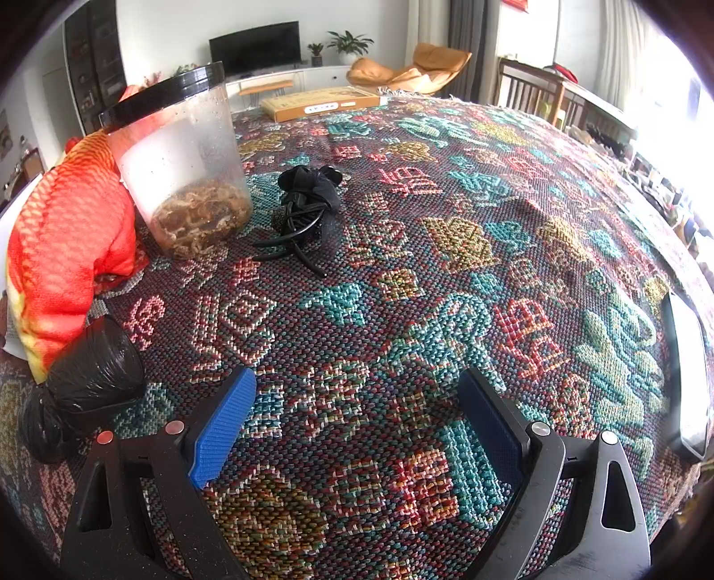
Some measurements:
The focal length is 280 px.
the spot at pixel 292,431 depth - 10.0 centimeters.
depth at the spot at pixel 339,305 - 13.8 centimeters.
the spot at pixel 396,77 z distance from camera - 130.1 centimeters.
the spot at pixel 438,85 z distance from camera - 147.9 centimeters.
